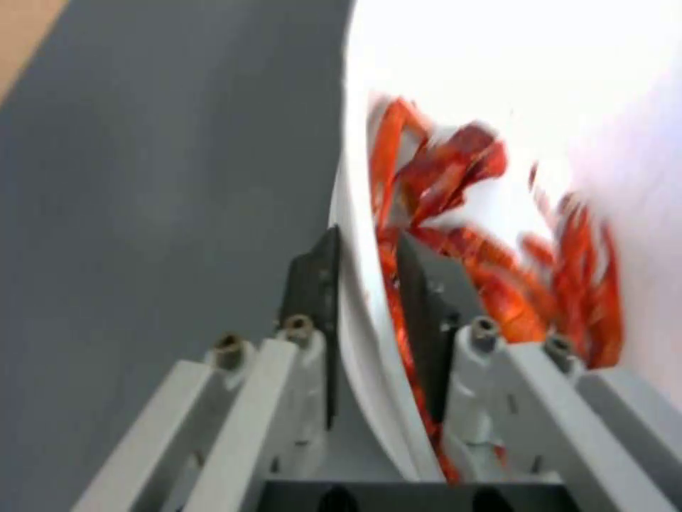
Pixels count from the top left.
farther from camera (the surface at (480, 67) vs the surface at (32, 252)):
the surface at (480, 67)
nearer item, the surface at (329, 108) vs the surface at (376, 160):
the surface at (376, 160)
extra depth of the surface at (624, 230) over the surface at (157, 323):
0.033 m
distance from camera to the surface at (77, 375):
0.138 m
